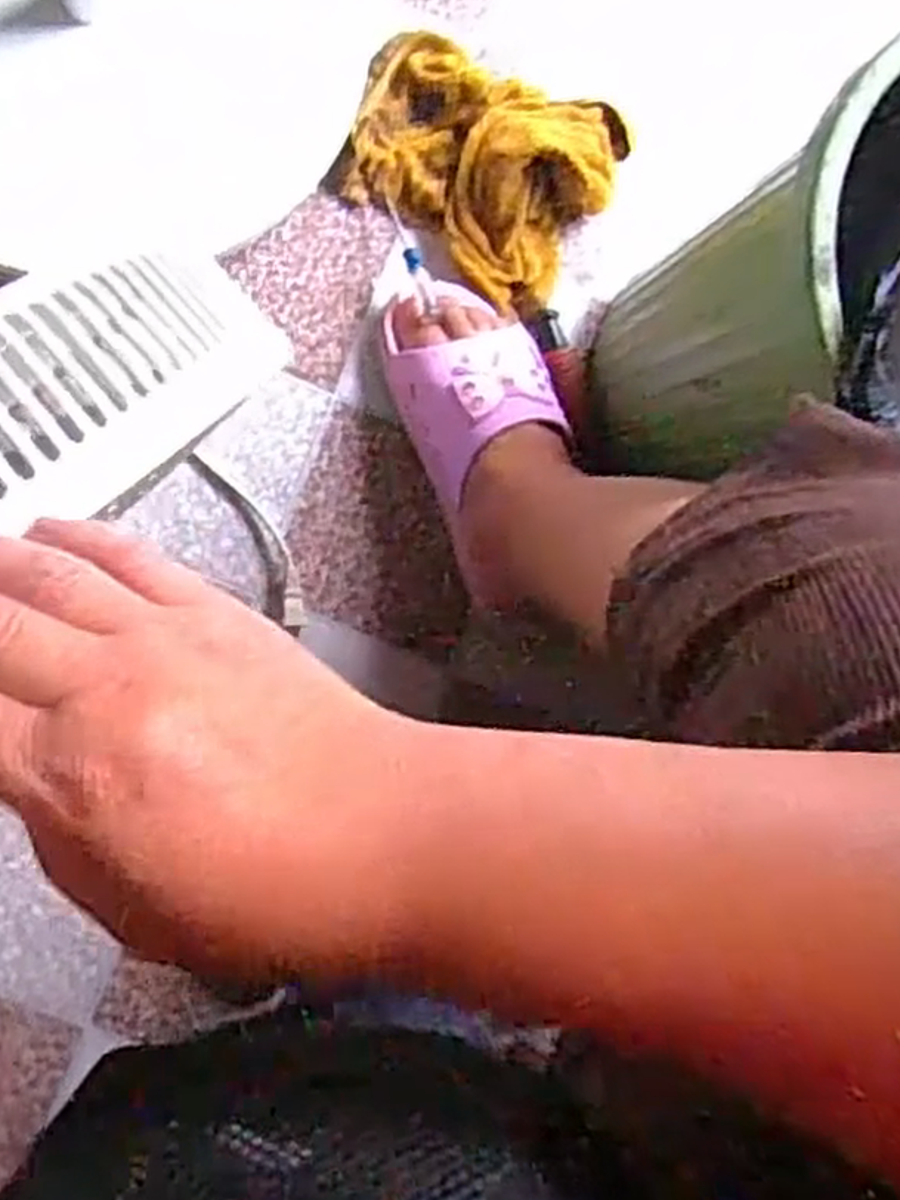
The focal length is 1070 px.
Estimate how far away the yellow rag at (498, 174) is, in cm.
72.5
